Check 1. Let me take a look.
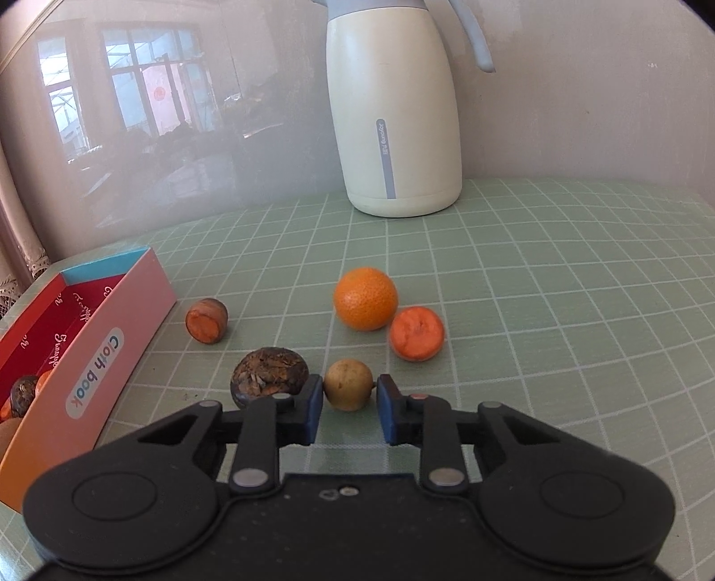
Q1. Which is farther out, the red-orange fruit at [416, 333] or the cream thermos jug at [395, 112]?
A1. The cream thermos jug

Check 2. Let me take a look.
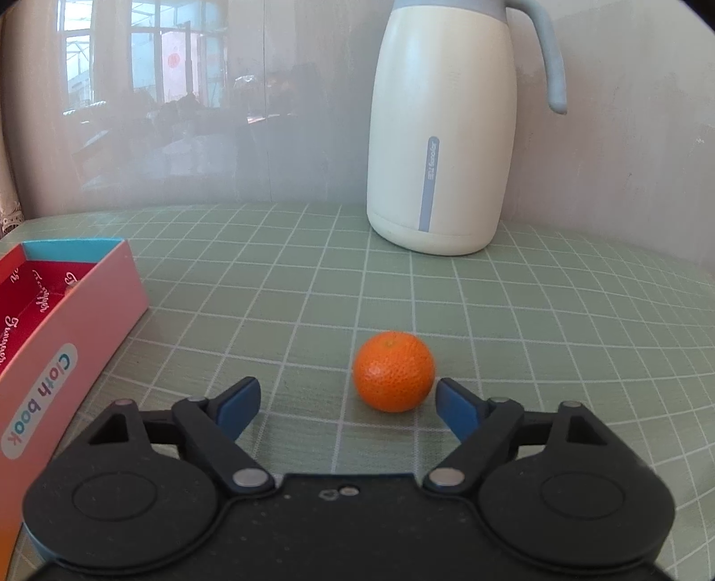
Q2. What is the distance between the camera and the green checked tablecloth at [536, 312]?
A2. 22.0 centimetres

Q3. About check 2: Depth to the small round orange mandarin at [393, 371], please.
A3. 14.3 centimetres

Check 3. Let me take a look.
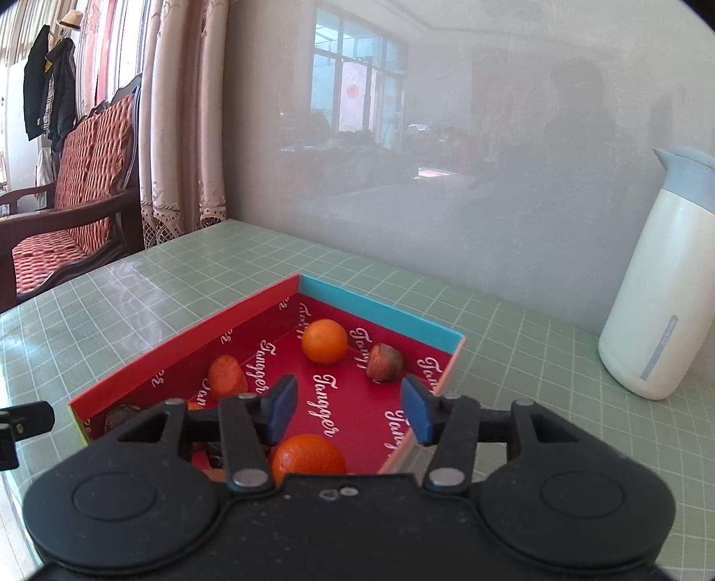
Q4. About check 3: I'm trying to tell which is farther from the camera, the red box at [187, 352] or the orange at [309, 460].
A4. The red box

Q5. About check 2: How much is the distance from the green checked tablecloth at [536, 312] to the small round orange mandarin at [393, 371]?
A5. 14.4 centimetres

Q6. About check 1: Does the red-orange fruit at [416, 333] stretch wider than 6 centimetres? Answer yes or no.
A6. No

